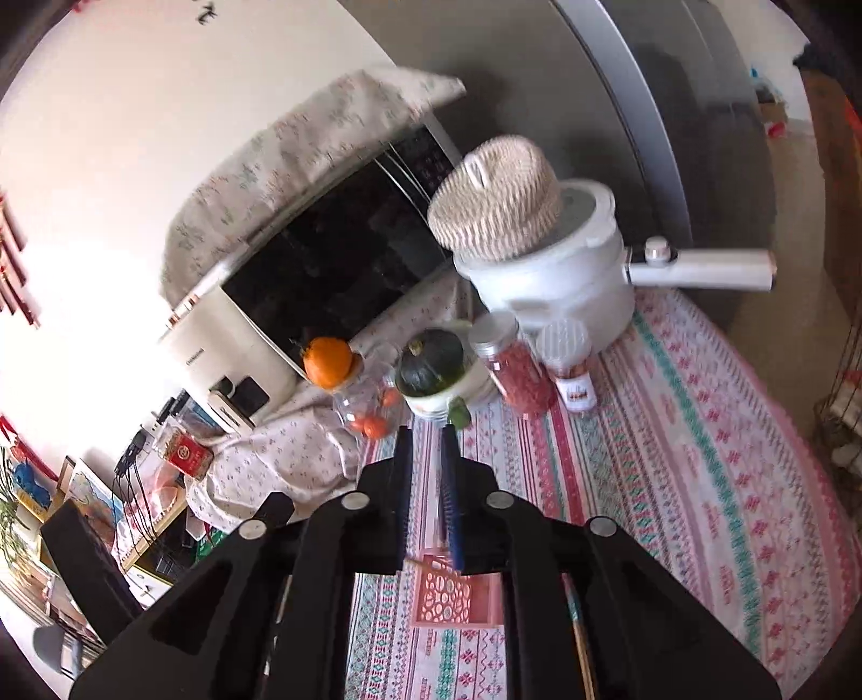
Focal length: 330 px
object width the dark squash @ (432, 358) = 10 cm
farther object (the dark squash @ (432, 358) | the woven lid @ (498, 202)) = The dark squash
